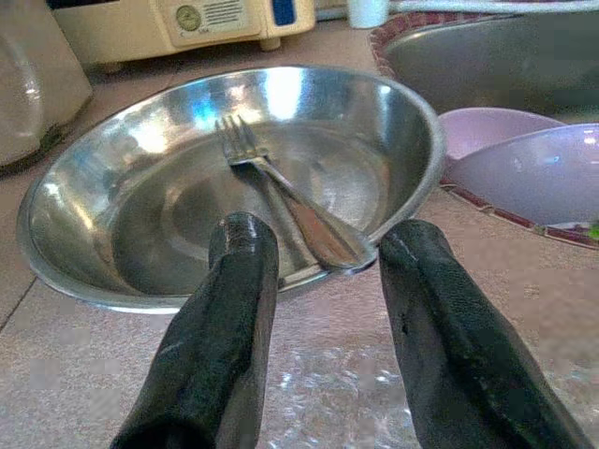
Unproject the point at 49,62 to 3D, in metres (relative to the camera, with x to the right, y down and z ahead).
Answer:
(-0.168, -0.108, 0.248)

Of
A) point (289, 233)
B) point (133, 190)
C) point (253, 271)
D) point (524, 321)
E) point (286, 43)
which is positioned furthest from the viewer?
point (286, 43)

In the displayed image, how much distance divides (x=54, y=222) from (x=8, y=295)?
4.2 cm

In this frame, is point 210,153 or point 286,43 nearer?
point 210,153

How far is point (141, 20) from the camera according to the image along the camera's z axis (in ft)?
0.991

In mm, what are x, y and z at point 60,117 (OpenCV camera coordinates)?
(-166, -73, 256)

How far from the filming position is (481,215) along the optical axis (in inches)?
6.56

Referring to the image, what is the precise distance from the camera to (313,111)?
22.3 cm

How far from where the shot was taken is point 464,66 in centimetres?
39.0

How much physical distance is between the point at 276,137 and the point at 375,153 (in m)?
0.062

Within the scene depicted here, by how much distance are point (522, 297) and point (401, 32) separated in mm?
318

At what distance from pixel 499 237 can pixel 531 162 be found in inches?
5.65

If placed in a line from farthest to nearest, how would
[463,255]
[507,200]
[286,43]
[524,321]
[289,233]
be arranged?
[286,43]
[507,200]
[289,233]
[463,255]
[524,321]

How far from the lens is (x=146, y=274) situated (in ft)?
0.528

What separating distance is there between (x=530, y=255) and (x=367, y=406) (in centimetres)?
8.9

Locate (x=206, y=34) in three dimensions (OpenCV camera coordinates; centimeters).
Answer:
(-8.0, -15.8, 31.1)

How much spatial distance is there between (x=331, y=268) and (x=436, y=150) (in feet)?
0.224

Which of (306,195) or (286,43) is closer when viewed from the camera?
(306,195)

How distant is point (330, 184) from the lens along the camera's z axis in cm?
19.1

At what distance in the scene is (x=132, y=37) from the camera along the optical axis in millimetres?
311

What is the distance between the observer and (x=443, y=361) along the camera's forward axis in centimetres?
6.1

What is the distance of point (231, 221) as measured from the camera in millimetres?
101

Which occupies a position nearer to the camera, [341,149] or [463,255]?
[463,255]
